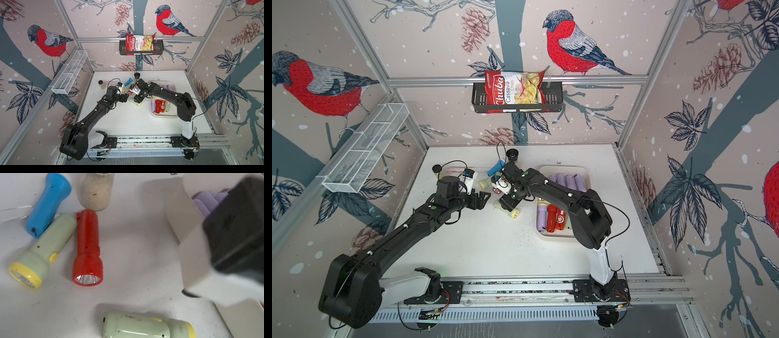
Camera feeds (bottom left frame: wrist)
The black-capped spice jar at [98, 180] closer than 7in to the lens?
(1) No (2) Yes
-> (1) No
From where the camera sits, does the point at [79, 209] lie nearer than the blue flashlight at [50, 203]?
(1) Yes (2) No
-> (2) No
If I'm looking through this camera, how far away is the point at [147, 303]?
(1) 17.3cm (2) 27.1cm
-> (2) 27.1cm
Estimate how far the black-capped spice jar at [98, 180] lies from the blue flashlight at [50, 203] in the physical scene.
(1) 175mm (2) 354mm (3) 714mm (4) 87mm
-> (4) 87mm
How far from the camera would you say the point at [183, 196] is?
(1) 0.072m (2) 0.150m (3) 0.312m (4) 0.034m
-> (3) 0.312m
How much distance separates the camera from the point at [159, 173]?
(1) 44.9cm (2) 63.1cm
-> (1) 44.9cm
